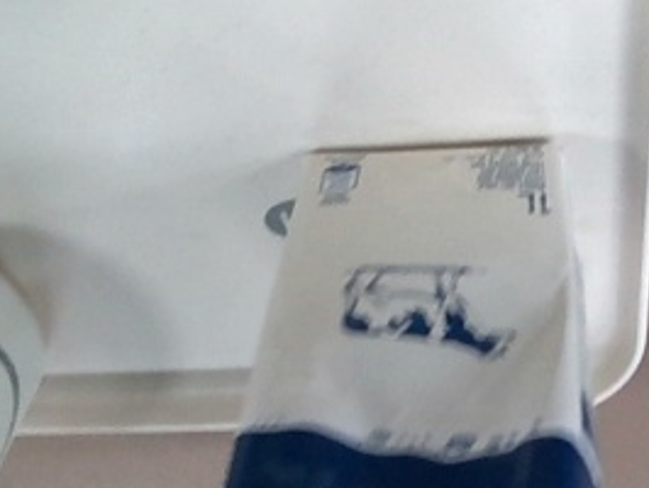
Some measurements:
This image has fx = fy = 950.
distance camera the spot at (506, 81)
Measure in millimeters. ~260 millimeters
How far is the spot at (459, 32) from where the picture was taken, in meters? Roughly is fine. ~0.25 meters
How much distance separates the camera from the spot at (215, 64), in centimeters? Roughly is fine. ~27 centimeters
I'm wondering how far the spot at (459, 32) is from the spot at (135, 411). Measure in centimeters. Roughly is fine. ~19 centimeters
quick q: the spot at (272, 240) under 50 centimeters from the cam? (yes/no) yes
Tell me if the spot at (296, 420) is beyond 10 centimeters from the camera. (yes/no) yes
